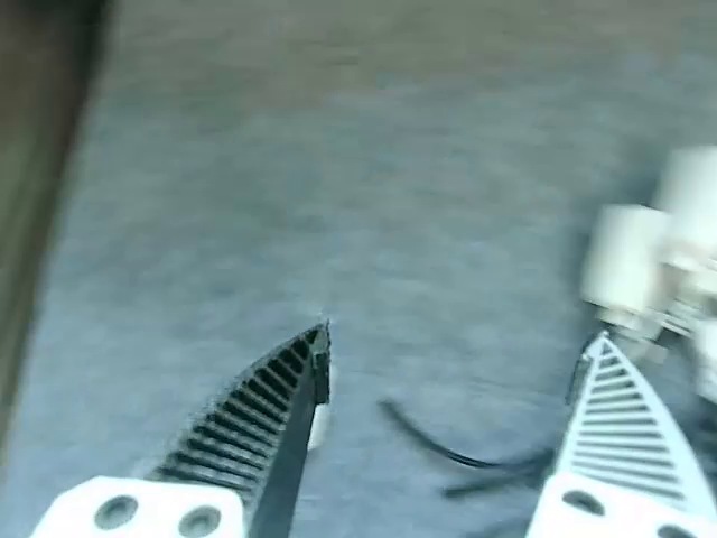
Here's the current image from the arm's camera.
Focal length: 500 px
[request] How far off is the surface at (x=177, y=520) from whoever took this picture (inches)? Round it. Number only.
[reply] 3
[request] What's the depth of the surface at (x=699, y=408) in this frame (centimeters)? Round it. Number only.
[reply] 25
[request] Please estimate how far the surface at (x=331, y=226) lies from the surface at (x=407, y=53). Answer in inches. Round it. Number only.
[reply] 5
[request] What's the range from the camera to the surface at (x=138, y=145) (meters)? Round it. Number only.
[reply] 0.40
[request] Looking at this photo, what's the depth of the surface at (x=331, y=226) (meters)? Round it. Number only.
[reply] 0.34
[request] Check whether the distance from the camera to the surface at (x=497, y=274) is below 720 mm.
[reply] Yes.
